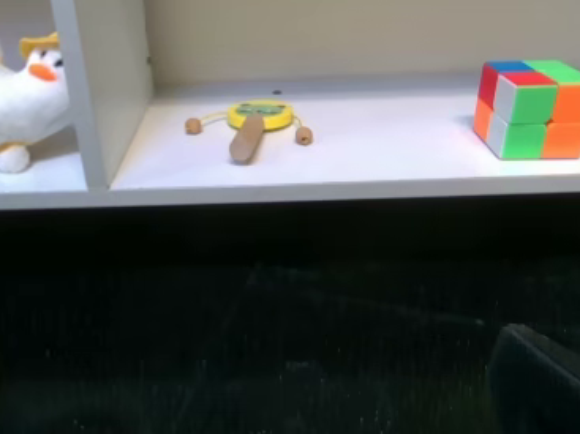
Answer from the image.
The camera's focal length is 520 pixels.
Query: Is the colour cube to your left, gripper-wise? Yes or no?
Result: No.
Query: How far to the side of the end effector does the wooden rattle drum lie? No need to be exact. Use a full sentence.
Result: The horizontal offset in the image from the tool tip to the wooden rattle drum is 1 cm right.
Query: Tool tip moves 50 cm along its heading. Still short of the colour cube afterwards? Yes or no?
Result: No.
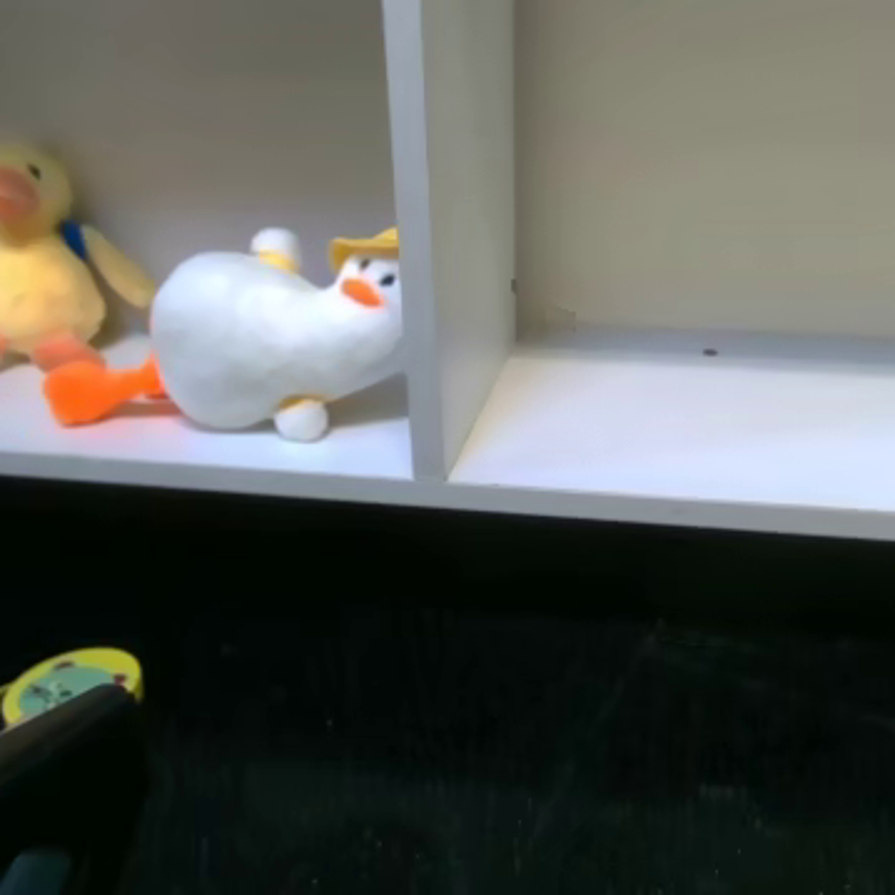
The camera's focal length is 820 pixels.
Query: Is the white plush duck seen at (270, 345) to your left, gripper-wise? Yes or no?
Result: Yes.
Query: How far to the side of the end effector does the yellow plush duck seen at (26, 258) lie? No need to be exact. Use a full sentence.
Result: The horizontal offset in the image from the tool tip to the yellow plush duck seen at (26, 258) is 27 cm left.
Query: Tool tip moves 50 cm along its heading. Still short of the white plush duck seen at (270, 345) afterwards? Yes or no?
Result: No.
